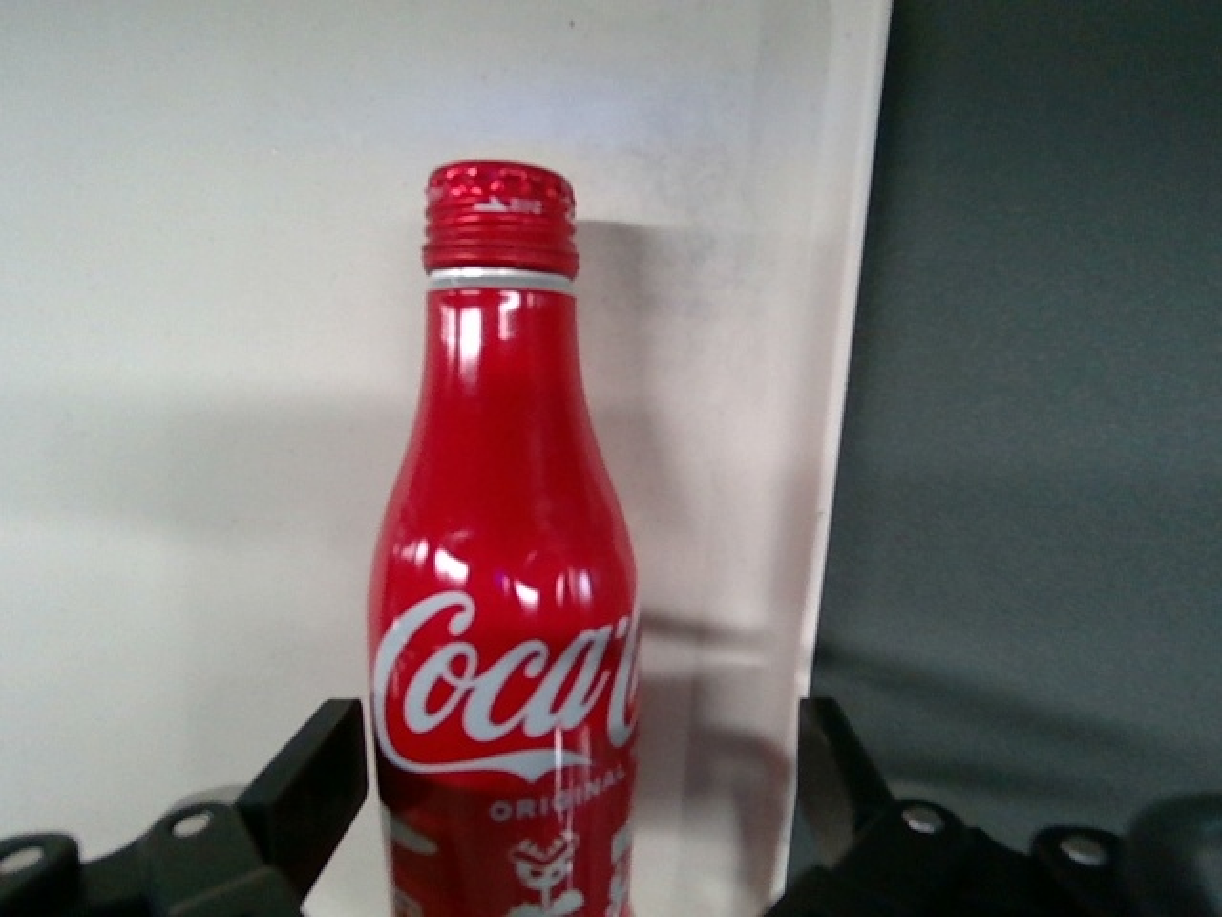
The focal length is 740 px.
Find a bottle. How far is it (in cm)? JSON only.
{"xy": [503, 591], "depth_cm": 11.8}
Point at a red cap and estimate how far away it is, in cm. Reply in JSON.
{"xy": [499, 214], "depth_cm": 12.1}
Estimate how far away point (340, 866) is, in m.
0.188
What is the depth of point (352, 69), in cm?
16.6
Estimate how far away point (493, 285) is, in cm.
12.3
